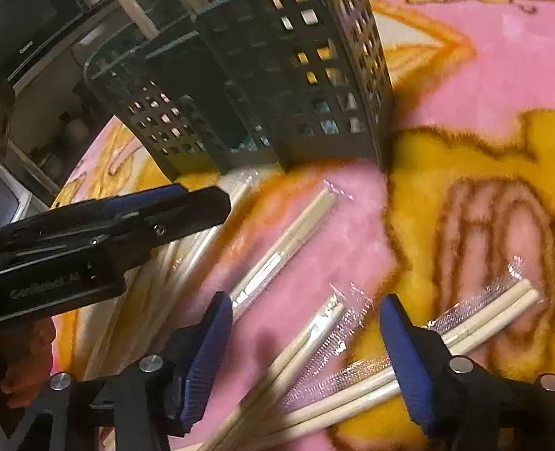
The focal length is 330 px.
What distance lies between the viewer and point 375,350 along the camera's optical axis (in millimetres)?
115

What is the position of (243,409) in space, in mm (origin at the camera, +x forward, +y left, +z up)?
(120, 16, -77)

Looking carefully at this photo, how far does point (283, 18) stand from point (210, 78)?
5.9 centimetres

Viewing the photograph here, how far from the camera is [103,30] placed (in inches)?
44.87

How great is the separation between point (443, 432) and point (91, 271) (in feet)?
0.376

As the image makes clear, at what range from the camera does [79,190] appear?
1.244 ft

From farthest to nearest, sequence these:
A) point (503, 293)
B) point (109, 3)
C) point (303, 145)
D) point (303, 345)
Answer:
point (109, 3) → point (303, 145) → point (303, 345) → point (503, 293)

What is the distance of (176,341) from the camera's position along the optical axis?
9.0cm

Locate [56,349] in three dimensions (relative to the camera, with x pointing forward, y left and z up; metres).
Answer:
(0.215, 0.191, -0.105)

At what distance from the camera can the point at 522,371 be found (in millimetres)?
82

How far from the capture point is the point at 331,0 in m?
0.101

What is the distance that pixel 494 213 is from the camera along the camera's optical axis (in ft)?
0.393

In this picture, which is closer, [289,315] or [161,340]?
[289,315]

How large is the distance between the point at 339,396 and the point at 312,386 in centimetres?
1.4

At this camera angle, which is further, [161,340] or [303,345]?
[161,340]

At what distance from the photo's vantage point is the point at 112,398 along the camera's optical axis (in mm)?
68

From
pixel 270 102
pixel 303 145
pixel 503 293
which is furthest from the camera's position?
pixel 303 145

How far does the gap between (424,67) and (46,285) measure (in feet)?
0.819

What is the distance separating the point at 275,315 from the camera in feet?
0.475

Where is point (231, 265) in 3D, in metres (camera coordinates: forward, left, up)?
(0.175, 0.025, -0.021)

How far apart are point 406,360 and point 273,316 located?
73mm

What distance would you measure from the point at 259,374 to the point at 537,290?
121 mm

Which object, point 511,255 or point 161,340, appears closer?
point 511,255
